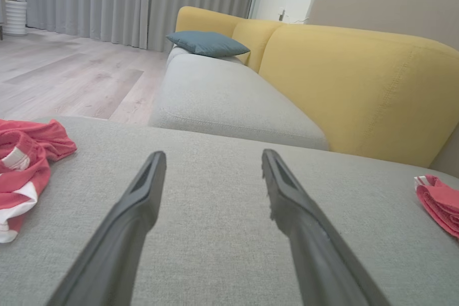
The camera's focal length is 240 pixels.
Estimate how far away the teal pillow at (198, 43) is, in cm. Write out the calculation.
Actual span: about 55.2 cm
Edge pixels: (172, 42), (245, 46)
Apparent span = sqrt((245 - 172)^2 + (46 - 42)^2) = 73 px
Distance from the camera = focal length * actual span / apparent span = 240 * 55.2 / 73 = 181.5 cm
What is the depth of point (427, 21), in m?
0.872
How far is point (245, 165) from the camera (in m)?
0.413
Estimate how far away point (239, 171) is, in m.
0.391
